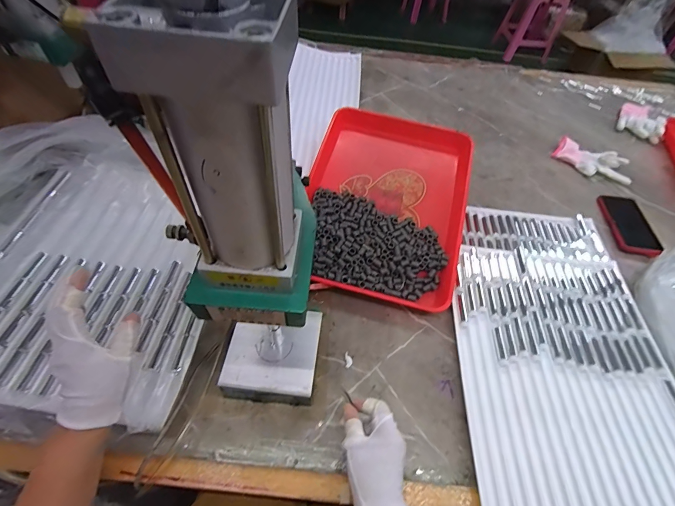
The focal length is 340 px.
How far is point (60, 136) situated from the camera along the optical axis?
544 millimetres

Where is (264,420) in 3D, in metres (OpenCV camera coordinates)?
(-0.098, 0.226, 0.456)

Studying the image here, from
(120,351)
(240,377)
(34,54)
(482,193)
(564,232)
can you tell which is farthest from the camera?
(482,193)

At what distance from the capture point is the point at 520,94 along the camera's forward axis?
3.442 feet

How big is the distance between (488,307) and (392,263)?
172 millimetres

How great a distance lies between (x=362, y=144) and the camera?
0.718 meters

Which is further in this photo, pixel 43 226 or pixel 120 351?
pixel 43 226

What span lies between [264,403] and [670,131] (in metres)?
1.222

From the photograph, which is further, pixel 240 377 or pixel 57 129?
pixel 57 129

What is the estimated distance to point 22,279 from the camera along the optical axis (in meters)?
0.494

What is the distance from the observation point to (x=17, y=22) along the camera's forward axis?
0.495 m

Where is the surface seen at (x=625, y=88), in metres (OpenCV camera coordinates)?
(0.959, -0.549, 1.124)

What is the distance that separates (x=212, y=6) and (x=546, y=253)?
0.685 m

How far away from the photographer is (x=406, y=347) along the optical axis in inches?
21.03

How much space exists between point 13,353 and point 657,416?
88.1 centimetres

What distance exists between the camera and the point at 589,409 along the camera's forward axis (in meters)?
0.478

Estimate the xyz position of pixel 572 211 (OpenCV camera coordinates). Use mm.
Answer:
(529, -95, 760)

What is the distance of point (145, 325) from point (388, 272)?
15.07 inches

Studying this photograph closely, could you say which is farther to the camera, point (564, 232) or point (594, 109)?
point (594, 109)

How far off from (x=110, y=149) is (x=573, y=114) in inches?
47.50

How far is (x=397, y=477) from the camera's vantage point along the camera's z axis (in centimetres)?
36.1

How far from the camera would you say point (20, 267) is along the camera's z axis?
1.670 feet

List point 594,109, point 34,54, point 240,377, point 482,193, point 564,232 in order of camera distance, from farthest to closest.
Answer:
point 594,109, point 482,193, point 564,232, point 34,54, point 240,377
